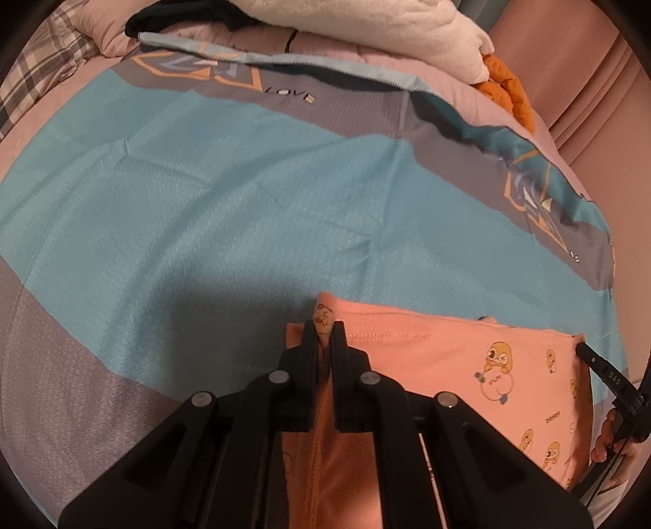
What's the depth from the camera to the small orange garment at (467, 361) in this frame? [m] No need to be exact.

roughly 0.13 m

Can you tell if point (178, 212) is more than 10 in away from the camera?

no

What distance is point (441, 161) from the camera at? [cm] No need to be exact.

roughly 25 cm

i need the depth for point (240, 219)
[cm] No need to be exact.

roughly 14 cm

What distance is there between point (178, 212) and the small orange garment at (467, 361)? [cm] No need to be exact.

roughly 20 cm

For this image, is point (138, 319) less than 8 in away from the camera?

yes

